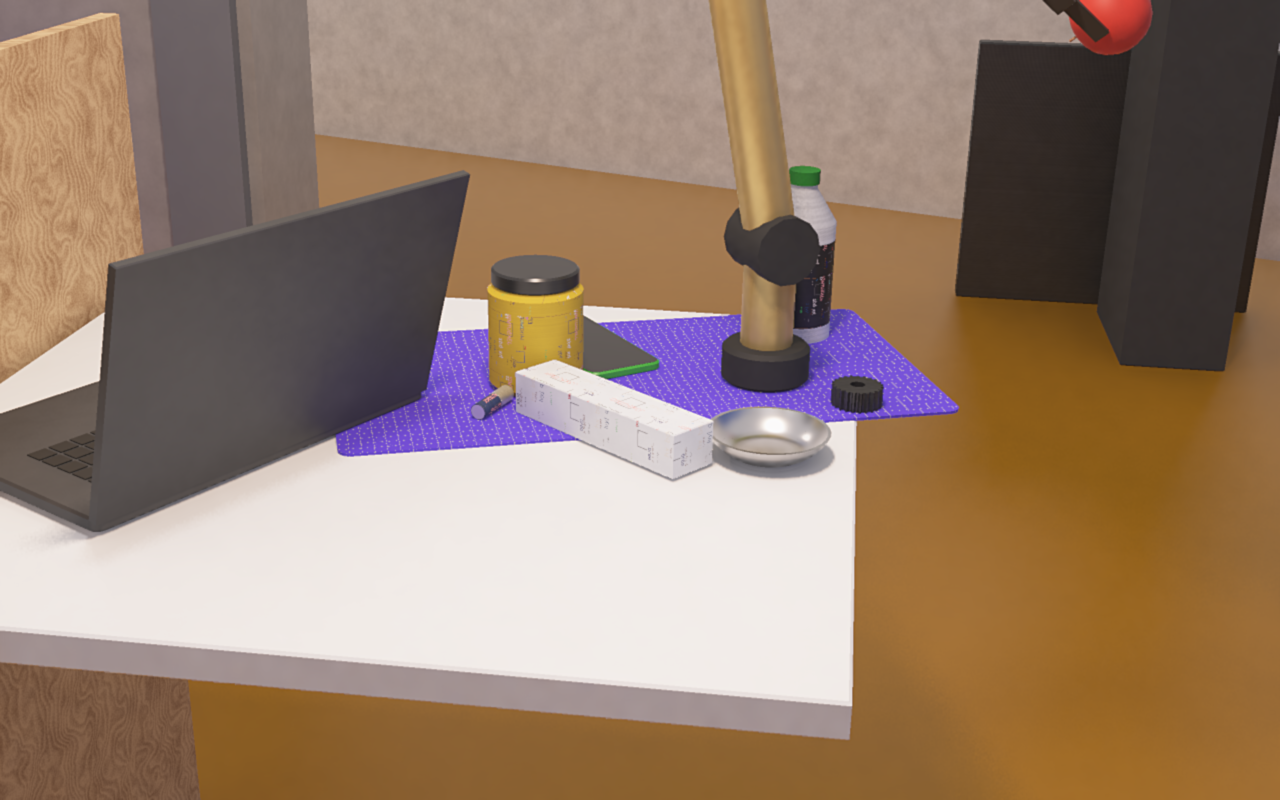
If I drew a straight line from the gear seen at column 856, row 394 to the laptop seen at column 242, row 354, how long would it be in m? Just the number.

0.52

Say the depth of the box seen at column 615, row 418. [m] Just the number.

1.23

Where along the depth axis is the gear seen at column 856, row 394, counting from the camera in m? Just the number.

1.33

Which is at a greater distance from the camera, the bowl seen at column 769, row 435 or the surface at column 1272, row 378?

surface at column 1272, row 378

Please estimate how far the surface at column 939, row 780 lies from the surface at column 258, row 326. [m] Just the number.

1.22

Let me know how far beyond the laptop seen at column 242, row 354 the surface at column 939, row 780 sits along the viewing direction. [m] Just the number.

0.87

